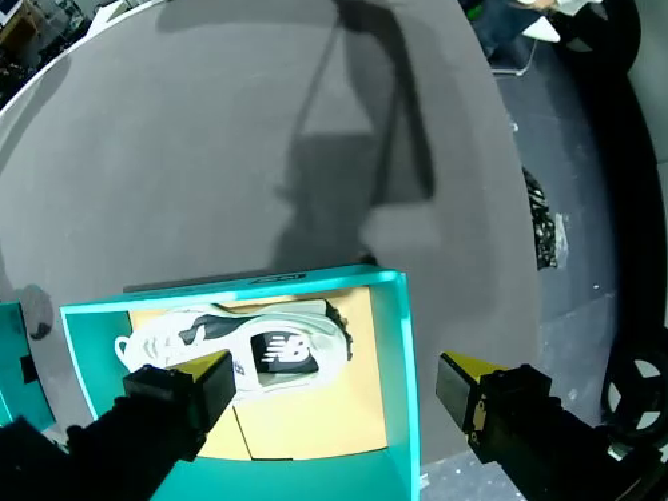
What's the distance to pixel (384,271) from the camera position?
A. 22 centimeters
B. 13 centimeters
A

What's the distance to pixel (313,241) from the camera position?
A. 8 centimeters
B. 36 centimeters
C. 22 centimeters
D. 13 centimeters
B

What's the distance to pixel (567,99) from the camera position?
A. 243 centimeters
B. 62 centimeters
C. 123 centimeters
D. 32 centimeters
C

What's the distance to pixel (372,98) from the camera position?
A. 68 centimeters
B. 127 centimeters
C. 238 centimeters
D. 36 centimeters
D

